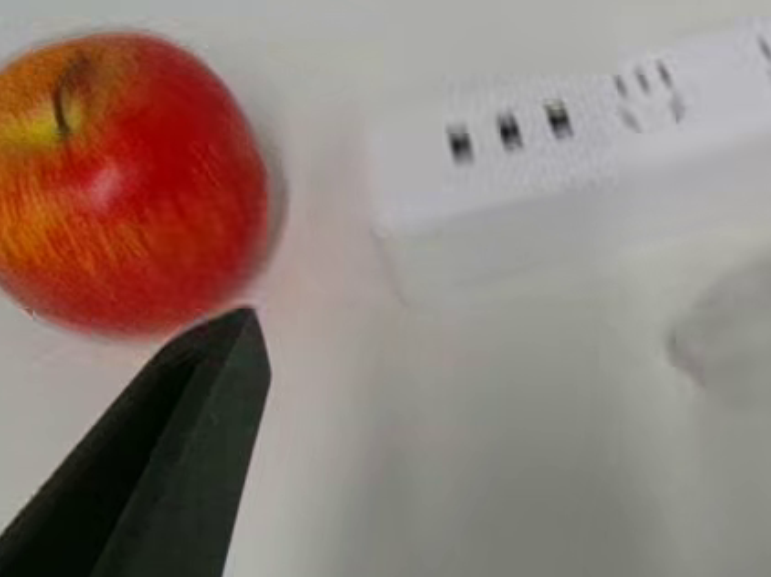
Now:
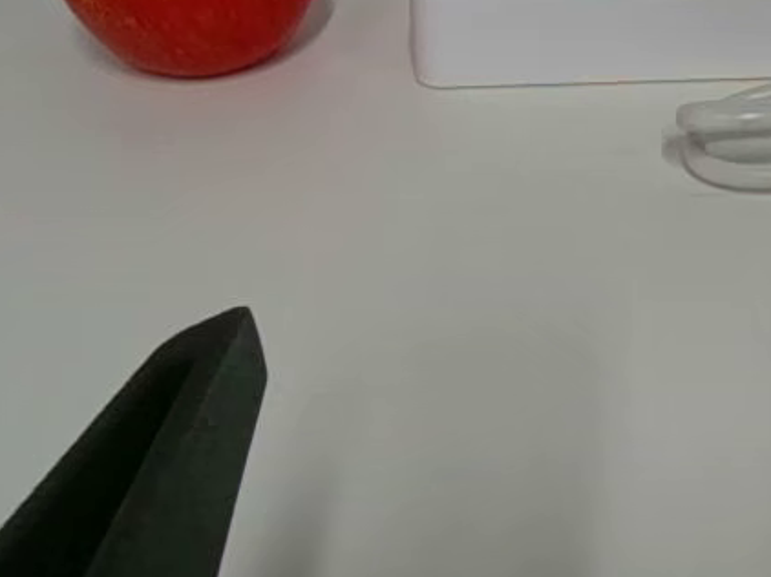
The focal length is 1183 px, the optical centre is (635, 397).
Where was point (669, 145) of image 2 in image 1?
[666, 346]
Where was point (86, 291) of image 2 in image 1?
out of view
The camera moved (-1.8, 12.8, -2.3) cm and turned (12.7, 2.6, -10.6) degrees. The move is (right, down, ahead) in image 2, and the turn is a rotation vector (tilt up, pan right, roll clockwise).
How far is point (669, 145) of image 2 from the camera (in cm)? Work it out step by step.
Same point in image 1: (666, 346)
Lens distortion: small
Corrected for the turn = (666, 346) rotated by (-12.7, -2.6, 10.6) degrees = (597, 611)
Shift in y = 611 − 145 = 466 px
Pixels from centre = 611 − 397 = 214 px
Depth = (focal length × move down − pixels from centre × move ahead) / shift = (1183 × 12.8 − 214 × (-2.3)) / 466 = (15142.4 − (-492.2)) / 466 = 15634.6 / 466 = 33.6 cm
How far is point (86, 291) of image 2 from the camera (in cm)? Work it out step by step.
Same point in image 1: out of view, so can't triangulate
Depth ≈ 28.5 cm
